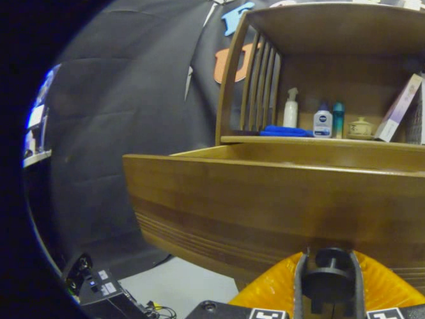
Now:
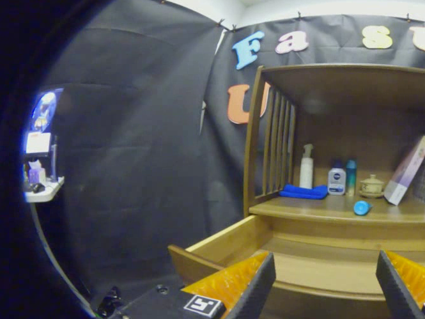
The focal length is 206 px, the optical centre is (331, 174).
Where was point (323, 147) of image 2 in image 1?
[309, 94]
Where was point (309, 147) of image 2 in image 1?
[294, 91]
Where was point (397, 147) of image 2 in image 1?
[387, 94]
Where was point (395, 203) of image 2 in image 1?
[386, 139]
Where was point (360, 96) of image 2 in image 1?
[346, 39]
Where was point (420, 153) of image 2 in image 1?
[411, 90]
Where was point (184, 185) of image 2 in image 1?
[167, 149]
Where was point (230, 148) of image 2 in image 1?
[215, 109]
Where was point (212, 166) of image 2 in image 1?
[196, 129]
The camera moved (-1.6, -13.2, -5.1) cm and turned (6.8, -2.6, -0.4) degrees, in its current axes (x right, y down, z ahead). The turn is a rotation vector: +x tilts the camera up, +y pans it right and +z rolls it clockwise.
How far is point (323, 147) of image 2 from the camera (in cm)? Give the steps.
Match in image 1: (309, 94)
Lens distortion: too large to triangulate
Estimated depth ≈ 76.8 cm
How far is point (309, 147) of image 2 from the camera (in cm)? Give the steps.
Match in image 1: (294, 91)
Lens distortion: too large to triangulate
Estimated depth ≈ 73.9 cm
